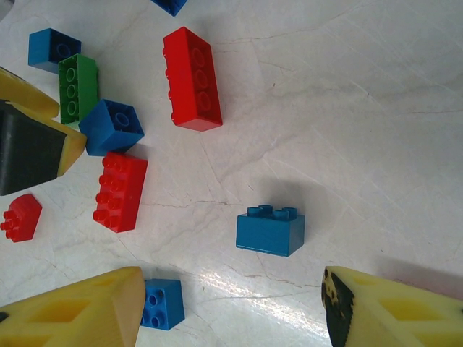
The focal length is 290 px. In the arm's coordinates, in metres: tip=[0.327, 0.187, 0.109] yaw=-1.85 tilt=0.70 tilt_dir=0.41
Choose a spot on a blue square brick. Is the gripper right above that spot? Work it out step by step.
Blue square brick: pixel (163, 311)
Where the gripper would land: (292, 245)
Gap right in the image: about -0.104 m
Gap up in the image: about -0.060 m
Image right, in the arm's axes = (cos(yaw), sin(yaw)) = (cos(-1.85), sin(-1.85)) = (-0.276, -0.961)
Image up, in the arm's axes = (-sin(yaw), cos(yaw)) = (0.961, -0.276)
Move = gap right * image right + gap up * image up = -0.104 * (-0.276, -0.961) + (-0.060) * (0.961, -0.276) = (-0.029, 0.117) m
Goal = tip + move = (0.327, 0.187) + (-0.029, 0.117) = (0.298, 0.304) m
Distance to move = sqrt((-0.029)^2 + 0.117^2) = 0.121 m
Lined up (within 0.02 m)? 0.121 >= 0.02, so no
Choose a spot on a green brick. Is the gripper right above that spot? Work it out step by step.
Green brick: pixel (77, 70)
Where the gripper would land: (292, 245)
Gap right in the image: about -0.204 m
Gap up in the image: about 0.145 m
Image right, in the arm's axes = (cos(yaw), sin(yaw)) = (cos(-1.85), sin(-1.85)) = (-0.276, -0.961)
Image up, in the arm's axes = (-sin(yaw), cos(yaw)) = (0.961, -0.276)
Move = gap right * image right + gap up * image up = -0.204 * (-0.276, -0.961) + 0.145 * (0.961, -0.276) = (0.196, 0.156) m
Goal = tip + move = (0.327, 0.187) + (0.196, 0.156) = (0.523, 0.343) m
Distance to move = sqrt(0.196^2 + 0.156^2) = 0.251 m
Lined up (within 0.02 m)? 0.251 >= 0.02, so no
